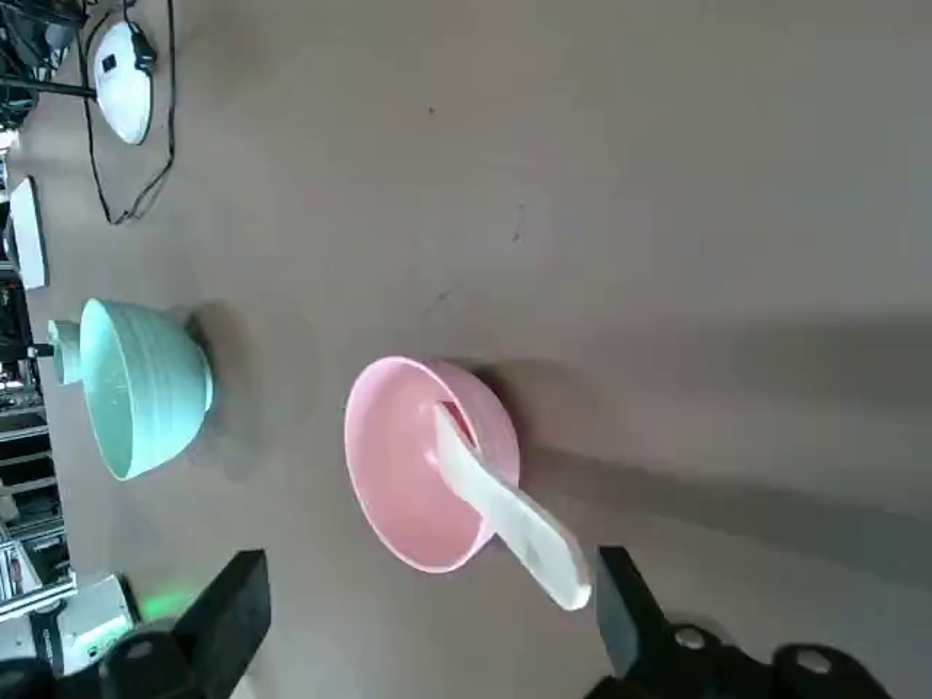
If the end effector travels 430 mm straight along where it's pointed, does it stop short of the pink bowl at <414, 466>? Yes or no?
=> no
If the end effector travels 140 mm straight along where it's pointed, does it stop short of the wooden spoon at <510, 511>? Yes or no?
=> no
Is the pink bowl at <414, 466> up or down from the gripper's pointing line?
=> down
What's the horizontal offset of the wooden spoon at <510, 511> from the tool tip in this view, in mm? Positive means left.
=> -25
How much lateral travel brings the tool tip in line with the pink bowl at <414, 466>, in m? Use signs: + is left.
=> 0.026
